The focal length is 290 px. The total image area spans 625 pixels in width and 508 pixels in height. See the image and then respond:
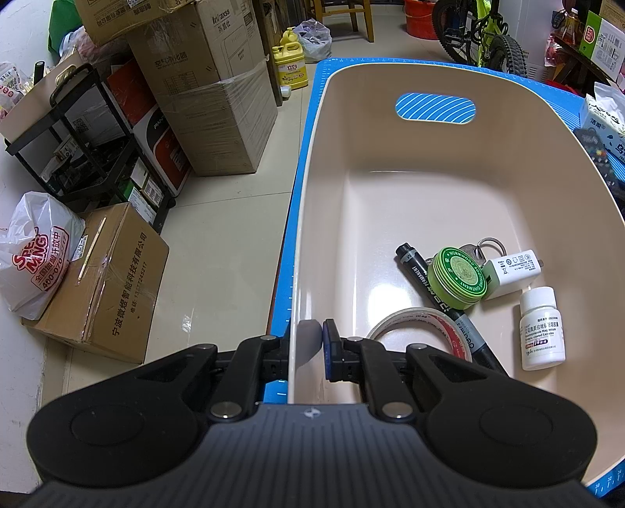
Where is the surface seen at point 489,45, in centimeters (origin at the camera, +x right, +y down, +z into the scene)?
(54.4, -64.9, 60.0)

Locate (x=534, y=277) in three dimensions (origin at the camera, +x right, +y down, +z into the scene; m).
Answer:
(0.172, 0.017, 0.180)

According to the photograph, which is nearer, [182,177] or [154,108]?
[154,108]

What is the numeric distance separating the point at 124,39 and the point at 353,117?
2.562 feet

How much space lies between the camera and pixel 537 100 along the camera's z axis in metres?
0.173

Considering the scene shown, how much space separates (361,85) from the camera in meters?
0.218

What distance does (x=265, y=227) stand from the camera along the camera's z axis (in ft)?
2.790

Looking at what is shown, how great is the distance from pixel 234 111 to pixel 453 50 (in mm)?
1348

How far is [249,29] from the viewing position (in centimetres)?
74.1

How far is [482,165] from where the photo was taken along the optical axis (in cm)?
26.2

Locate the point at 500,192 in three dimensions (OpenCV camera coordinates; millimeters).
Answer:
(198, -66, 258)

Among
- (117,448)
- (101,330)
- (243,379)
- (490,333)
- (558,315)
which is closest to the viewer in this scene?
(117,448)

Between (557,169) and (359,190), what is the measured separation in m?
0.192

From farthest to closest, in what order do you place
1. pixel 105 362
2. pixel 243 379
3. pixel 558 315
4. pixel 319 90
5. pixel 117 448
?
pixel 105 362, pixel 319 90, pixel 558 315, pixel 243 379, pixel 117 448

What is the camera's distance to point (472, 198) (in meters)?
0.263

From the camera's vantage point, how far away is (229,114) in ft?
2.499

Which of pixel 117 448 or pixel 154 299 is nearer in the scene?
pixel 117 448

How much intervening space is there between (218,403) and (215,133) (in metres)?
0.918

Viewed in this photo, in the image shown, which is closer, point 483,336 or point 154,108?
point 483,336

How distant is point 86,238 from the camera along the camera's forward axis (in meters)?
0.634

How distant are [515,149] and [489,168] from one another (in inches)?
1.60

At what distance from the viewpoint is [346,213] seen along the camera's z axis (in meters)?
0.263

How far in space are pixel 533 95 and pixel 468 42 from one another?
0.883m
